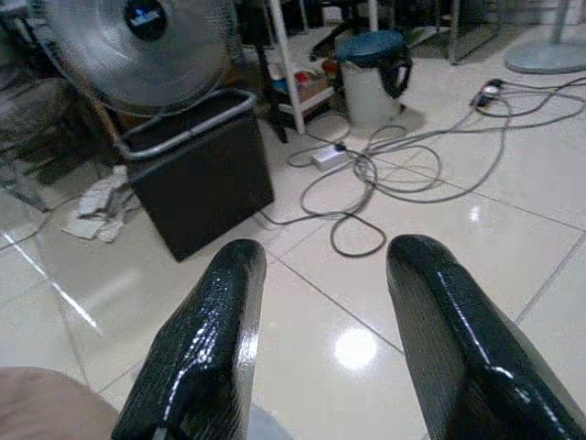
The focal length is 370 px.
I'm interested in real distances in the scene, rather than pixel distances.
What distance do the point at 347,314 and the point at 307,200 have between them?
17.57 inches

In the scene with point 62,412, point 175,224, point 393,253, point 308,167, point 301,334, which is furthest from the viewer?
point 308,167

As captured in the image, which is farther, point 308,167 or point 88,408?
point 308,167

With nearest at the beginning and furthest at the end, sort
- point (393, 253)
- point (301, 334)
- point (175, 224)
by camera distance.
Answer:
point (393, 253) → point (301, 334) → point (175, 224)

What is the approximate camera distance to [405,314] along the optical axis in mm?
90

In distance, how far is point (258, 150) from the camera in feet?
3.635

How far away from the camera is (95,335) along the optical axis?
0.962 metres

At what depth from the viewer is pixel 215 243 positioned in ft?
3.719

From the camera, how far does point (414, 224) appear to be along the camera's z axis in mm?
1035

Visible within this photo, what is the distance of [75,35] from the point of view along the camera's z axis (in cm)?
84.2

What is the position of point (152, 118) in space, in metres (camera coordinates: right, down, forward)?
(-0.427, -0.299, 1.109)

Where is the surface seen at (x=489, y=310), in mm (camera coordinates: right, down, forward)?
(34, 16, 65)

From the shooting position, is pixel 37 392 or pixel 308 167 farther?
pixel 308 167

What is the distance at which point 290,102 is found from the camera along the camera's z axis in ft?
4.914

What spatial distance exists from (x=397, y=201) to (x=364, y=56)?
534 mm

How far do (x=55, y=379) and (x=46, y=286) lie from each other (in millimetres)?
799

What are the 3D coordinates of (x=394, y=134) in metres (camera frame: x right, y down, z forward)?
(0.367, -0.319, 1.400)

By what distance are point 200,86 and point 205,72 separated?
0.039m

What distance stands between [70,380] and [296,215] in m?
0.764

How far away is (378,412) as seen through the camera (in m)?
0.698

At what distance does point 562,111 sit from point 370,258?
93.6 cm

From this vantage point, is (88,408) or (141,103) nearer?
(88,408)

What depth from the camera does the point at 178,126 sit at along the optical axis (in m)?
1.023
